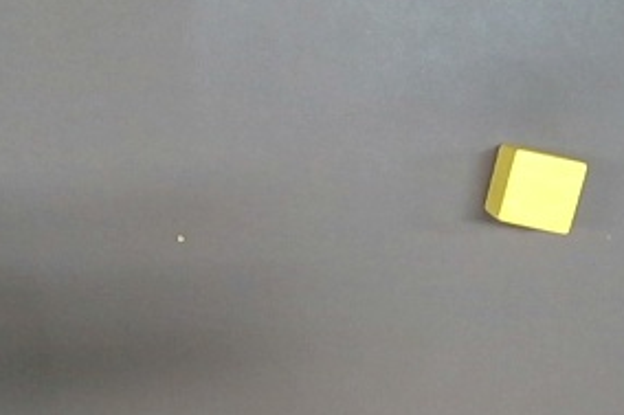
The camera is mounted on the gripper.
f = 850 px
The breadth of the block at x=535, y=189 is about 63 millimeters.
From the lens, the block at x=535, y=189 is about 571 millimeters away.
